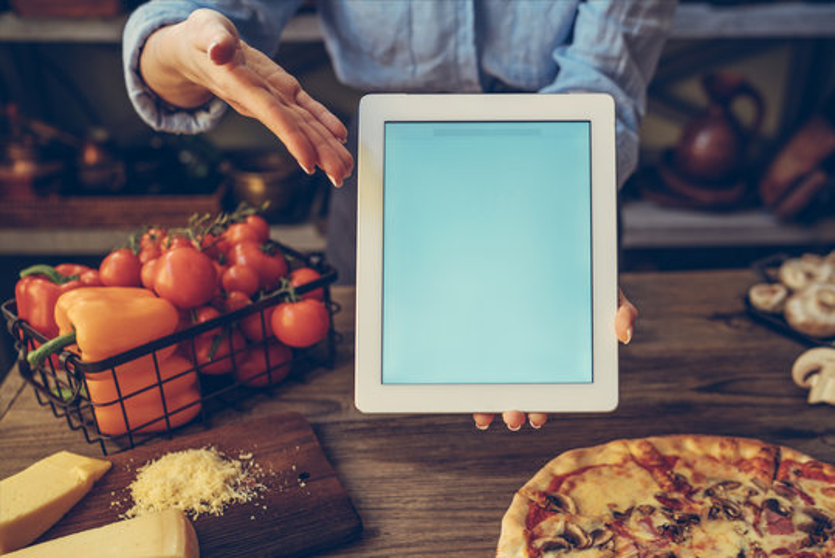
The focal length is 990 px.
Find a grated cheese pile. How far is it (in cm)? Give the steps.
Position in the image: (191, 484)
Edge pixels: (130, 489), (262, 485)
Apparent size = √((262 - 130)² + (489 - 485)²) = 132 px
Actual size ≈ 9.7 cm
Distance from the camera = focal length × actual size / apparent size = 990 × 9.7 / 132 = 72.8 cm
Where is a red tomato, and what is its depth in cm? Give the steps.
Position in the image: (185, 278)
Edge pixels: (157, 262), (214, 293)
Apparent size = √((214 - 157)² + (293 - 262)²) = 65 px
Actual size ≈ 5.3 cm
Distance from the camera = focal length × actual size / apparent size = 990 × 5.3 / 65 = 80.7 cm
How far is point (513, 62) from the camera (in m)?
1.07
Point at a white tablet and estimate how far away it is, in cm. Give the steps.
Position in the image: (485, 254)
Edge pixels: (485, 96), (485, 409)
Apparent size = 409 - 96 = 313 px
Actual size ≈ 23.6 cm
Distance from the camera = focal length × actual size / apparent size = 990 × 23.6 / 313 = 74.6 cm
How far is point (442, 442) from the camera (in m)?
0.81
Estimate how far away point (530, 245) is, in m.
0.75
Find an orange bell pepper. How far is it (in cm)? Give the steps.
Position in the image: (137, 375)
Edge pixels: (76, 289), (175, 425)
Apparent size = √((175 - 76)² + (425 - 289)²) = 168 px
Actual size ≈ 13.2 cm
Distance from the camera = focal length × actual size / apparent size = 990 × 13.2 / 168 = 77.8 cm
